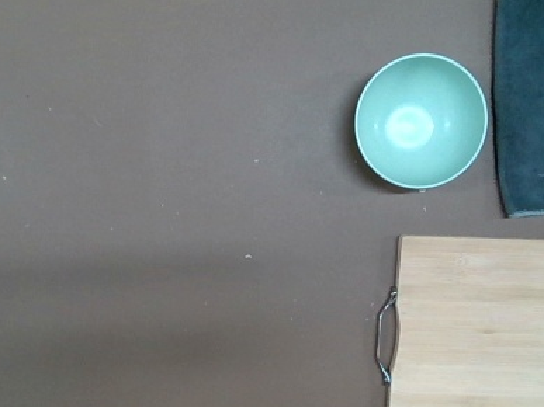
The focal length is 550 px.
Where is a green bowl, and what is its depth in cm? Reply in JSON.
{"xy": [421, 119], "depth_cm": 57.8}
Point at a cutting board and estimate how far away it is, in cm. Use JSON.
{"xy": [499, 351], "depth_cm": 62.3}
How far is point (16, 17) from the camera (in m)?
0.58
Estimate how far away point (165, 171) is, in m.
0.61
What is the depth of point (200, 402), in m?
0.65
